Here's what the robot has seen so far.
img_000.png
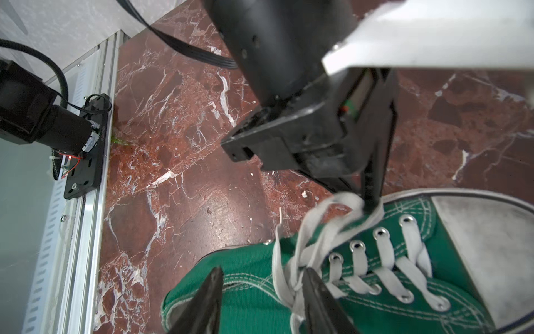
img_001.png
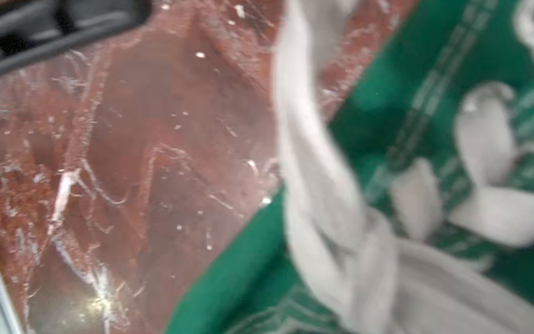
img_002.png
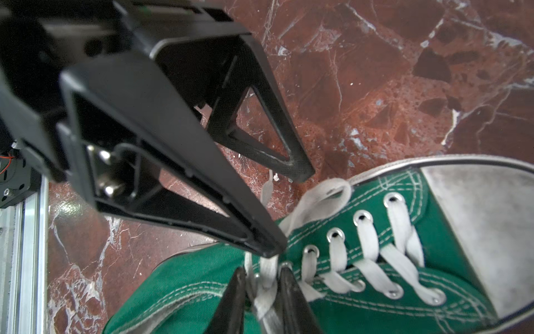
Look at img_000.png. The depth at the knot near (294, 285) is 4.7 inches.
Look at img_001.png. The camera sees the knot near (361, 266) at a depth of 2.4 inches.
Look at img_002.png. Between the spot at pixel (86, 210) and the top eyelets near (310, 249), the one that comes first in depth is the top eyelets near (310, 249).
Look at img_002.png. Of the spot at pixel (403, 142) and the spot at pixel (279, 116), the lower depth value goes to the spot at pixel (279, 116).
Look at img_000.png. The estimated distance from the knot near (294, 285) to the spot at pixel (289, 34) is 5.0 inches.
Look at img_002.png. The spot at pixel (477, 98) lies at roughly 5.3 inches from the camera.
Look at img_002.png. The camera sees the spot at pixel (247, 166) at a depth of 6.9 inches.
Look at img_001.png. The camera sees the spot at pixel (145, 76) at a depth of 7.5 inches.
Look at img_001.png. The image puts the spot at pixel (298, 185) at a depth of 2.5 inches.
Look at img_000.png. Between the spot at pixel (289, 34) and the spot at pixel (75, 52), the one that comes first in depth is the spot at pixel (289, 34).
